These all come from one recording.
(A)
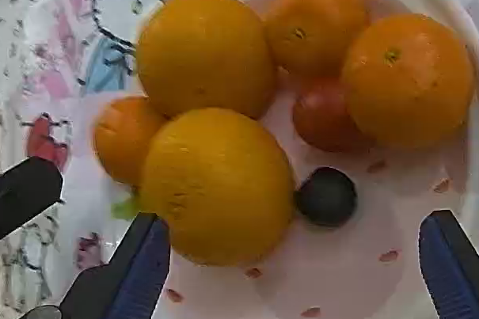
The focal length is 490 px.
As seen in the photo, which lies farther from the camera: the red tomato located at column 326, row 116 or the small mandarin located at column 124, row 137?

The small mandarin

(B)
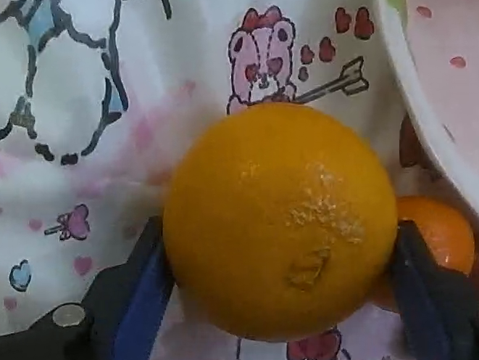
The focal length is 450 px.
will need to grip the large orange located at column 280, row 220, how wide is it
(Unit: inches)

2.2 in

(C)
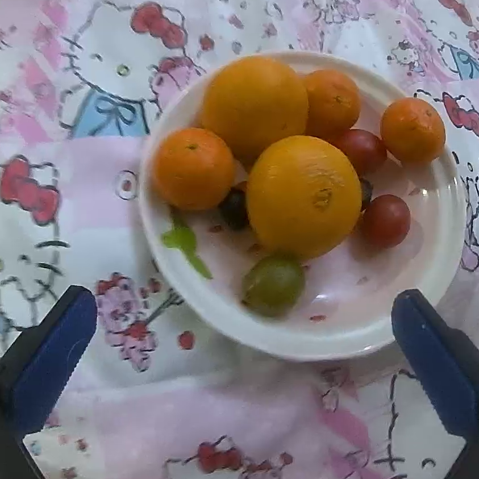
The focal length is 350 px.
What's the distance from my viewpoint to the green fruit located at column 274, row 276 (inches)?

6.6 in

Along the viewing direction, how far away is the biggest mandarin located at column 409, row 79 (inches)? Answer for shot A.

5.5 in

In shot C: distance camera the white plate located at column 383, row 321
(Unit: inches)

6.5 in

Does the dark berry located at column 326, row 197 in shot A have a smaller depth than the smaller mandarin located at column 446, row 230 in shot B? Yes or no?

No

